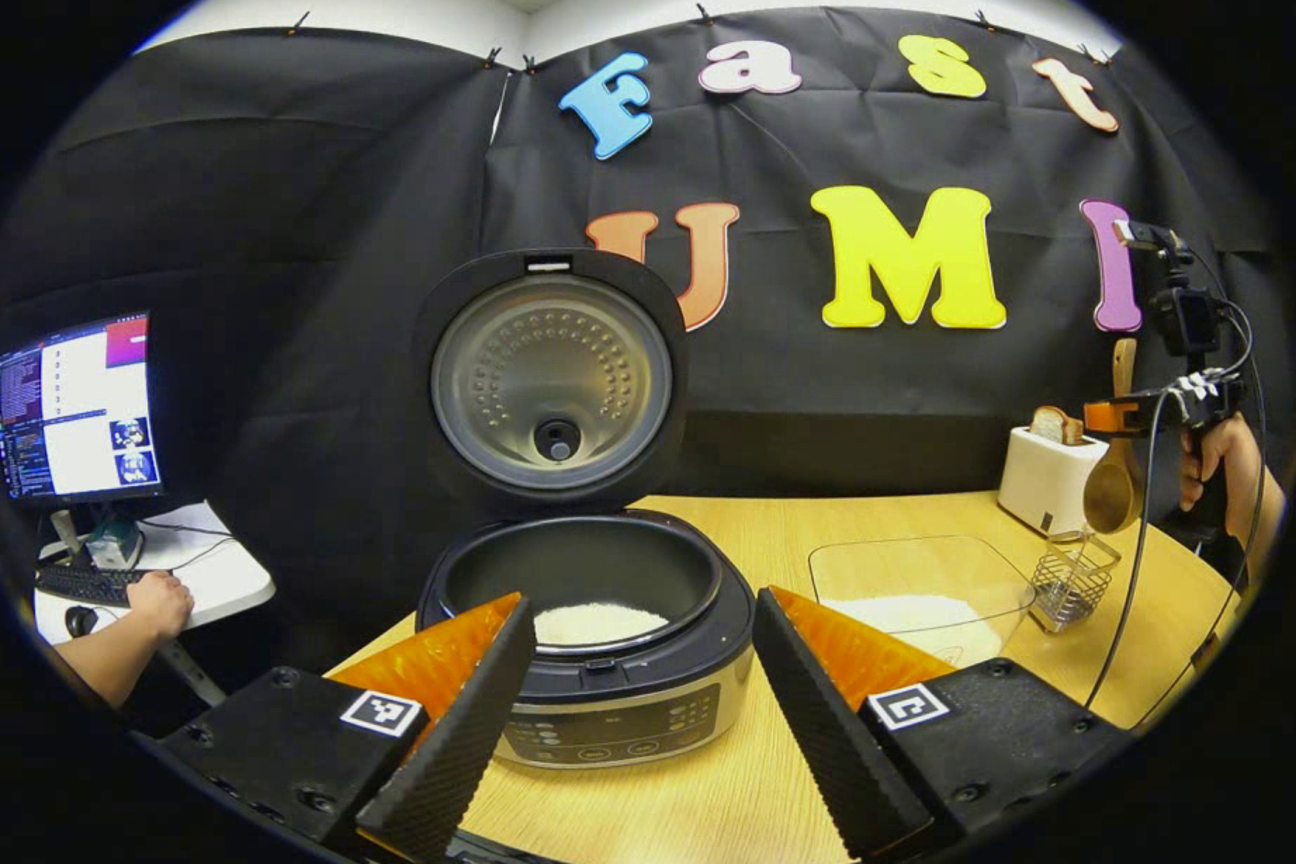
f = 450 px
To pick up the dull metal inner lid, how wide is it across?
Just about 0.193 meters.

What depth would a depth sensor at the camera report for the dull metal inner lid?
Close to 0.350 meters.

